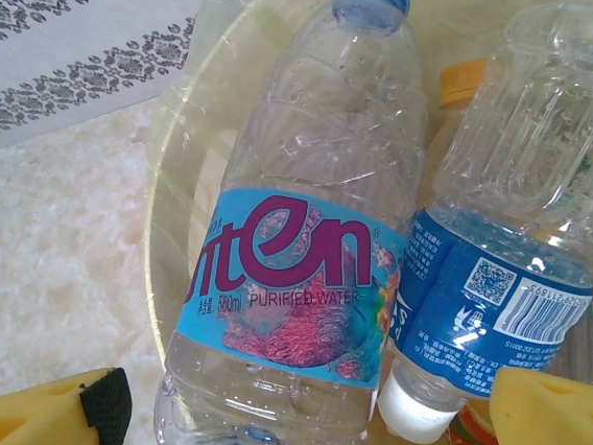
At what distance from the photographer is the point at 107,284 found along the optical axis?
0.567 metres

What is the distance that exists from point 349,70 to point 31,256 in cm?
65.7

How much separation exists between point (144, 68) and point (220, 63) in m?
0.413

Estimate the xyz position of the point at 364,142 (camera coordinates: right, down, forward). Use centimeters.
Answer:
(2.2, -2.6, 13.3)

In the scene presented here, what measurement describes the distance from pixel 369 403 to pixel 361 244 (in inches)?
1.92

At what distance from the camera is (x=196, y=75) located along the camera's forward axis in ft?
0.630

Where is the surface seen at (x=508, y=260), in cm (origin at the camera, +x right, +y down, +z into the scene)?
(6.6, 1.2, 12.5)

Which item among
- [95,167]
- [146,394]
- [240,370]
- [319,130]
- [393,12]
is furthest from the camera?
[95,167]

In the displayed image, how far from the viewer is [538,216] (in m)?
0.128

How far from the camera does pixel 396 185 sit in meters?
0.134

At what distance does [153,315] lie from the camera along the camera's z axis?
170 millimetres

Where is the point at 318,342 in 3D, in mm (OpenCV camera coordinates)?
(6, 32, 110)

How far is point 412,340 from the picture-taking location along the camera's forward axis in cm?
13.8

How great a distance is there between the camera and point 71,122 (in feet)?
2.147

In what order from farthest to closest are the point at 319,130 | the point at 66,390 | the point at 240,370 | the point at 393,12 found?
the point at 393,12, the point at 319,130, the point at 240,370, the point at 66,390

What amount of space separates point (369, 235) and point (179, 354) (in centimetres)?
6.6

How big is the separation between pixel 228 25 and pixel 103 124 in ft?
1.694

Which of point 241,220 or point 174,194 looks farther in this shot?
point 174,194

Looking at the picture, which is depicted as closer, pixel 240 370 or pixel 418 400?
pixel 240 370

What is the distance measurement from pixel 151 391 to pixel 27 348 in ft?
0.757

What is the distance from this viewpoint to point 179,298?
0.181m

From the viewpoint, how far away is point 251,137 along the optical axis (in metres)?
0.139

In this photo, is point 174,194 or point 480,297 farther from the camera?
point 174,194
